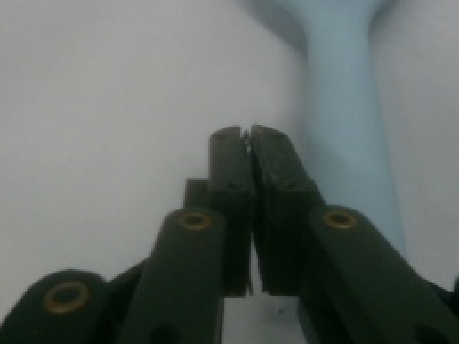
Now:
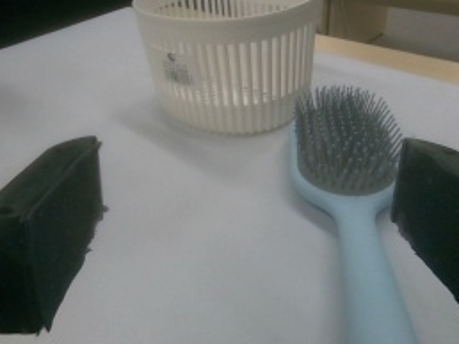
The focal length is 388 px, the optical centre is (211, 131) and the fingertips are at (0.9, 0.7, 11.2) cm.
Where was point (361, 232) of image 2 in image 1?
[343, 47]
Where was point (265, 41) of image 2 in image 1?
out of view
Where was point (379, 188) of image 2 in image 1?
out of view
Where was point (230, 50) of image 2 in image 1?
out of view
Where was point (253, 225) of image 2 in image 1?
[183, 38]
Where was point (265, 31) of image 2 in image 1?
out of view
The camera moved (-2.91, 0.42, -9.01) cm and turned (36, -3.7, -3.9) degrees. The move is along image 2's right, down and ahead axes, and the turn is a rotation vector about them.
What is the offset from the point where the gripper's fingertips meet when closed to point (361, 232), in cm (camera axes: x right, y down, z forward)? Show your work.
Match in image 1: (343, 47)
Lens distortion: small
With the camera's turn undone = (343, 47) rotated by (-36, 3.7, 3.9) degrees = (381, 315)
Parallax in y = 315 - 232 = 83 px
Pixels from centre = 315 - 131 = 184 px
Depth = (focal length * move down - pixels from centre * move ahead) / parallax = (388 * 0.42 - 184 * (-9.01)) / 83 = (162.96 - (-1657.84)) / 83 = 1820.8 / 83 = 21.9 cm
Right of the camera = (x - centre x) * depth / focal length = (361 - 211) * 21.9 / 388 = 8.5 cm
Down from the camera = (y - centre y) * depth / focal length = (232 - 131) * 21.9 / 388 = 5.7 cm
From the fingertips = (right, down, depth) - fingertips = (8.5, 5.7, 21.9) - (0.9, 0.7, 11.2) = (7.6, 5.0, 10.7) cm
Would closing now pinch that exact spot? no
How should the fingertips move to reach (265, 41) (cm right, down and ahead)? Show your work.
Match in image 1: out of view, so can't triangulate
Estimated depth: about 27.6 cm
Right of the camera = (x - centre x) * depth / focal length = (265 - 211) * 27.6 / 388 = 3.8 cm
Down from the camera = (y - centre y) * depth / focal length = (41 - 131) * 27.6 / 388 = -6.4 cm
From the fingertips = (right, down, depth) - fingertips = (3.8, -6.4, 27.6) - (0.9, 0.7, 11.2) = (2.9, -7.1, 16.4) cm
Would closing now pinch that exact spot? no
